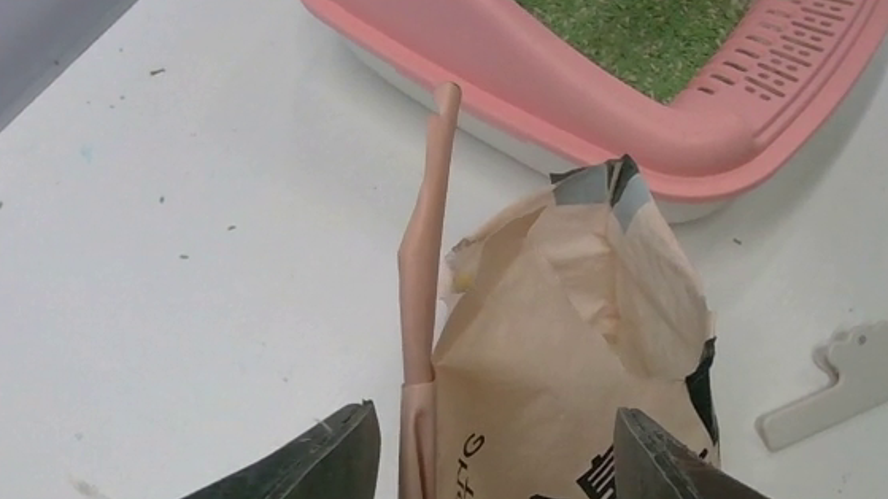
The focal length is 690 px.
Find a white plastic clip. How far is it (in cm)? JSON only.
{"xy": [872, 371], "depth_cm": 40.2}
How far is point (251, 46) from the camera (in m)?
0.537
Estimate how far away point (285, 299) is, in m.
0.455
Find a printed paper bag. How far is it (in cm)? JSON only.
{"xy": [577, 328], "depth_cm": 18.4}
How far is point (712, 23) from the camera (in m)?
0.495
